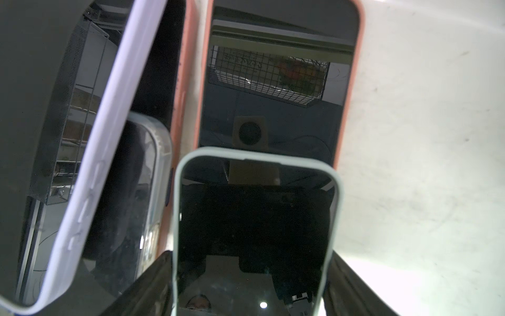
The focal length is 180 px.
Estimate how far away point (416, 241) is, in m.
0.102
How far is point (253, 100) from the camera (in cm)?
9.2
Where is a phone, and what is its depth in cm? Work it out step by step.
Location: (279, 60)
Endpoints: (202, 63), (352, 84)
Apparent size = √((352 − 202)² + (84 − 63)²) = 151 px
Physical size ≈ 7.9 cm
Depth = focal length × physical size / apparent size = 180 × 7.9 / 151 = 9.4 cm
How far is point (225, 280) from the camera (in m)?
0.077
